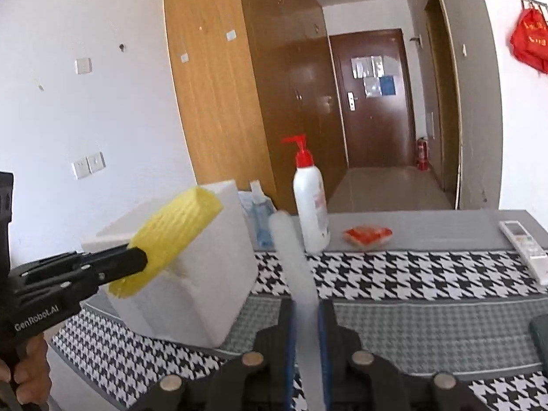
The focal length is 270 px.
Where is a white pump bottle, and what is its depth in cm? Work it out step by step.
Pixel: (310, 202)
Endpoints: (299, 135), (320, 252)
Size in the image = √((320 - 299)² + (252 - 135)²) = 119 px
Physical size ≈ 19.8 cm
Distance = focal length × physical size / size in the image = 270 × 19.8 / 119 = 44.9 cm
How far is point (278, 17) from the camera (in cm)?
149.7
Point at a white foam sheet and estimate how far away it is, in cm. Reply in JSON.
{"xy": [296, 290], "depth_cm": 12.1}
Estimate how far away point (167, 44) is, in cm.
124.1
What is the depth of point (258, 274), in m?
0.43
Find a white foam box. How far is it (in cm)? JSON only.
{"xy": [200, 290], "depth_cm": 26.8}
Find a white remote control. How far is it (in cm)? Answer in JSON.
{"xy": [529, 253], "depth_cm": 31.0}
